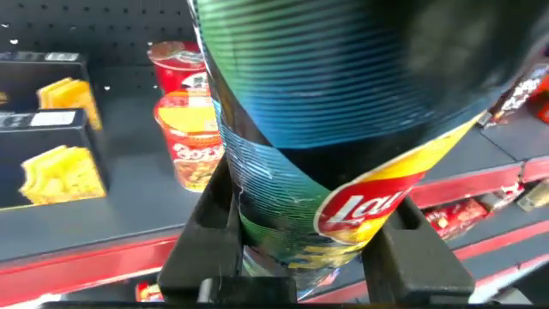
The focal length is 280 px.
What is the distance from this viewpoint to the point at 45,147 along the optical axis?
256mm

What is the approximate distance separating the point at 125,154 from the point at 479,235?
40.19 inches

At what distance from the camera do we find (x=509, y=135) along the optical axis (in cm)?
59.9

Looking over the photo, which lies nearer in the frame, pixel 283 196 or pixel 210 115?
pixel 283 196

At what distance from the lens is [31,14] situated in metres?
0.359

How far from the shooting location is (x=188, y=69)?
0.365 m

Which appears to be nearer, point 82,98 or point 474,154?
point 82,98

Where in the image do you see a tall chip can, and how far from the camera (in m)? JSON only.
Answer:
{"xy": [344, 129], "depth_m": 0.044}

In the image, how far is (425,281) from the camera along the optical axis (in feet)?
0.220

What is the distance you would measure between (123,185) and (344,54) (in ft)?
1.183

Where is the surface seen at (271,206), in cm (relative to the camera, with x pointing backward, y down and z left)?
(-6.5, 1.1, 0.1)

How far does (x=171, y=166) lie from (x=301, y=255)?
0.324 meters

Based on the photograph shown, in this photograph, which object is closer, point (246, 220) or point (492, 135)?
point (246, 220)

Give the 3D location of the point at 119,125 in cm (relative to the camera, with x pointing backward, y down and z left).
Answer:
(-41.1, -4.6, 23.0)

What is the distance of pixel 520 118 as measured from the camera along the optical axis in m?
0.681

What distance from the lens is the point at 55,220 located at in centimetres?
29.2

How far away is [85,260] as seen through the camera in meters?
0.279

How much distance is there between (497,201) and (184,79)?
0.948m
